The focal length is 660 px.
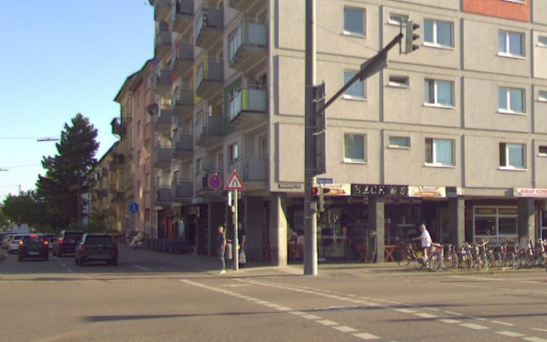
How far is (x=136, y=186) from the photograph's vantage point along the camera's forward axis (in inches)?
2673

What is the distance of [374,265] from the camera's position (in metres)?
29.0

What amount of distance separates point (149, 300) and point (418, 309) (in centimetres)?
600

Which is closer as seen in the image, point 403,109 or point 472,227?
point 403,109

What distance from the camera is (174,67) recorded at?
144 ft

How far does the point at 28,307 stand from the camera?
13.2 m

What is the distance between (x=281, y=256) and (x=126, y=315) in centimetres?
1697

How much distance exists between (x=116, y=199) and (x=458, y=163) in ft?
172

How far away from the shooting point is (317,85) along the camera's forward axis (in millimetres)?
29156

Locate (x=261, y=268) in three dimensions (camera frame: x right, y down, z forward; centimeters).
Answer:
(-45, 390, 2750)

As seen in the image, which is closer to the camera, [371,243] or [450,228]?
[371,243]

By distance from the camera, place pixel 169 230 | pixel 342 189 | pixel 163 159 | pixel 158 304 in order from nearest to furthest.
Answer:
pixel 158 304, pixel 342 189, pixel 163 159, pixel 169 230

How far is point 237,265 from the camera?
2859cm

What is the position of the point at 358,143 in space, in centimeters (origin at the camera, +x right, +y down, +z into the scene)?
(388, -124, 2989)

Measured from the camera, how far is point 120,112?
79718 millimetres

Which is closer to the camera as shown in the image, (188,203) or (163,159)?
(188,203)

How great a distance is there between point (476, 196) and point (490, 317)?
75.1ft

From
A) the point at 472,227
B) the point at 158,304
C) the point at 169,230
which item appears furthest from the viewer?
the point at 169,230

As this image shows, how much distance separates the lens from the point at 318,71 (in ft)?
95.6

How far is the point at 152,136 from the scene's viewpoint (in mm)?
57270

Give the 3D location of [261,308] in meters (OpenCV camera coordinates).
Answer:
(-0.21, 2.52, 12.57)

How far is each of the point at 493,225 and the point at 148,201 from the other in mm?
29320

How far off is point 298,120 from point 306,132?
63 centimetres
